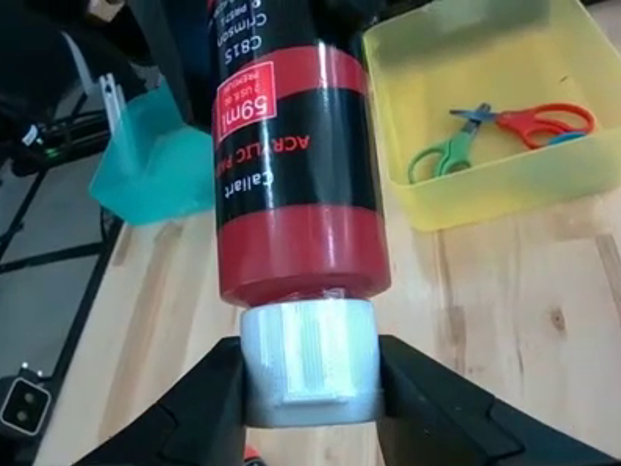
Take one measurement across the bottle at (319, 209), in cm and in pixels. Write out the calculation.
Actual size ≈ 3.1 cm
Opposite edges: (216, 215), (380, 207)
Size in the image = sqrt((380 - 216)^2 + (215 - 207)^2) = 164 px
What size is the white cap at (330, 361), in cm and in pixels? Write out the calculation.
Actual size ≈ 2.4 cm
Opposite edges: (246, 367), (378, 358)
Size in the image = sqrt((378 - 246)^2 + (367 - 358)^2) = 132 px
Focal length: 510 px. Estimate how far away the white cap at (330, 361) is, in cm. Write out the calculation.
Distance from the camera = focal length * actual size / size in the image = 510 * 2.4 / 132 = 9.3 cm
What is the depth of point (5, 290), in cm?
227.7
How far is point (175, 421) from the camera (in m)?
0.07
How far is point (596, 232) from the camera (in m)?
0.38
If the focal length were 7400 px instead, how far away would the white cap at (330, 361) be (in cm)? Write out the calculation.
Distance from the camera = focal length * actual size / size in the image = 7400 * 2.4 / 132 = 134.5 cm
